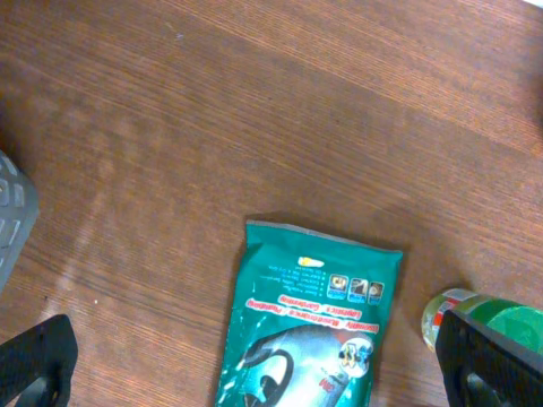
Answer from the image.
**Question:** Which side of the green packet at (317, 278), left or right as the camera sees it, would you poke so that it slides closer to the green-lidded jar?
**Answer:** Left

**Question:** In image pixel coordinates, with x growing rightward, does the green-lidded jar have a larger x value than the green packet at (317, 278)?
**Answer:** Yes

